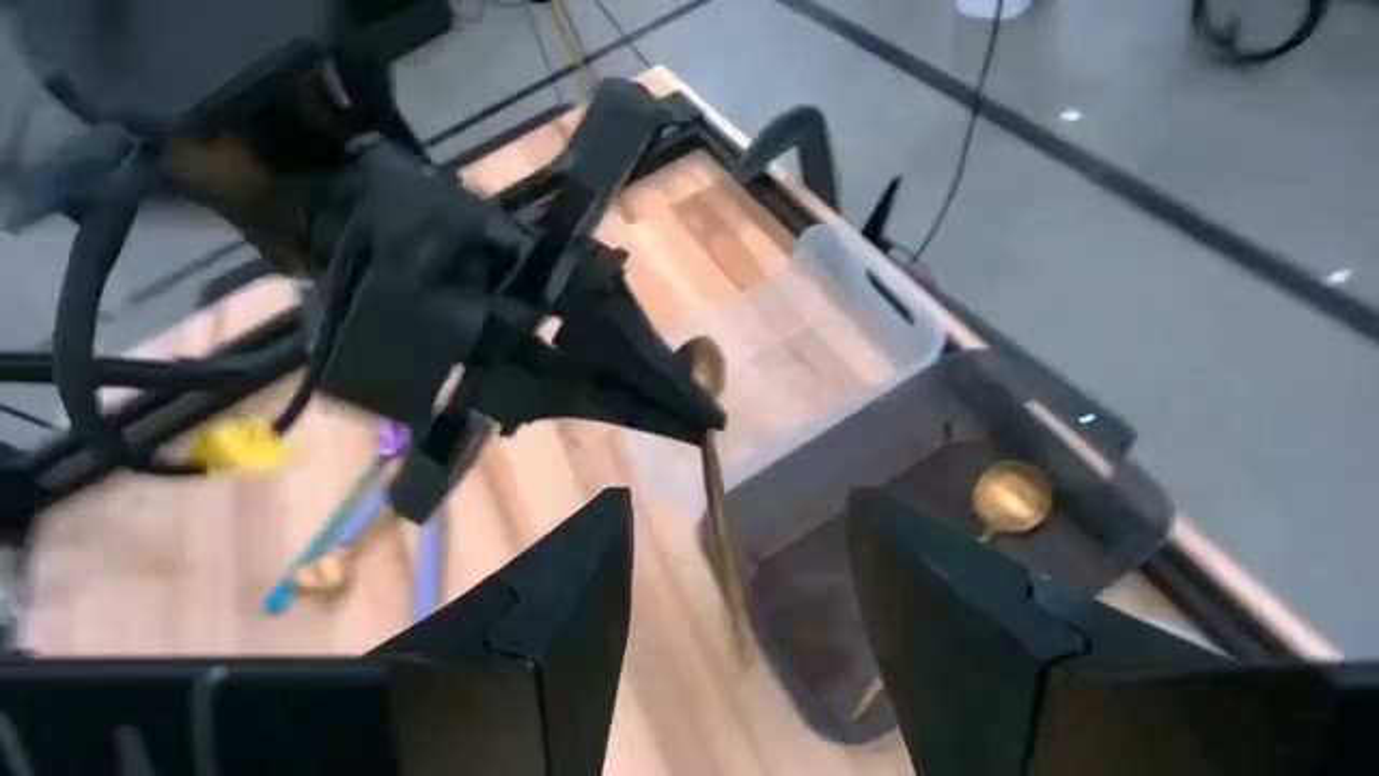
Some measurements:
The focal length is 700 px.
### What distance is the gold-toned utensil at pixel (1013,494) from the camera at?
40.2 centimeters.

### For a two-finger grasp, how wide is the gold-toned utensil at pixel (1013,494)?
4.4 centimeters.

